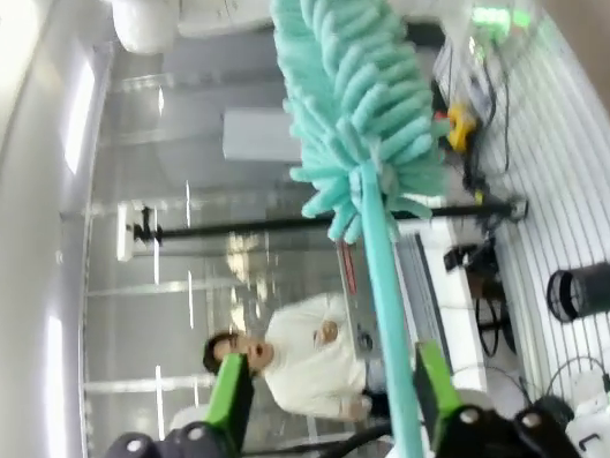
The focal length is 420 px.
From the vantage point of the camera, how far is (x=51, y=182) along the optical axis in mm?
2428

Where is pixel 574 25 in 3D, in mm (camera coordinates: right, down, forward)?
(307, -230, 363)

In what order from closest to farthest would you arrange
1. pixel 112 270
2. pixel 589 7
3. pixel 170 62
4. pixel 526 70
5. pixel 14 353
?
pixel 589 7 → pixel 526 70 → pixel 14 353 → pixel 112 270 → pixel 170 62

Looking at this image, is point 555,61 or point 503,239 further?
point 503,239

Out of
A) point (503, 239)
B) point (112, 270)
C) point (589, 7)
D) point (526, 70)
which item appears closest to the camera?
point (589, 7)

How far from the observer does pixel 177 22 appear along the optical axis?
24.57 inches

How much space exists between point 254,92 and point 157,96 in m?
0.873

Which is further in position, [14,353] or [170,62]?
[170,62]

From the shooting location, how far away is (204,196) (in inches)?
127.02

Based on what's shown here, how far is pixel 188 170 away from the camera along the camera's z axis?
329.9 cm

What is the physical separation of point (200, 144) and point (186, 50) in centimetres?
100.4

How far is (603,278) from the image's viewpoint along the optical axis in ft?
1.541

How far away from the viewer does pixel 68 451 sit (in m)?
2.139

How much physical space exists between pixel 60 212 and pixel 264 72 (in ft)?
7.214

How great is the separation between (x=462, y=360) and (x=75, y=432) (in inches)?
101.98

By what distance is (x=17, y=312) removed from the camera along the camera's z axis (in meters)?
1.922

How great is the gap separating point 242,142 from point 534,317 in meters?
0.720

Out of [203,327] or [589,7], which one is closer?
[589,7]

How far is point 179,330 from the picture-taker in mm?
2711

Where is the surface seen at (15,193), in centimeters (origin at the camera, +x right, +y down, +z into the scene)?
(-164.4, -22.5, 199.4)

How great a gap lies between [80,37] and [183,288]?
224.3 centimetres

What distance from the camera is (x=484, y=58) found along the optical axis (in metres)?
0.719

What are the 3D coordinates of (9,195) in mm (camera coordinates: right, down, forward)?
(-1638, -207, 1932)
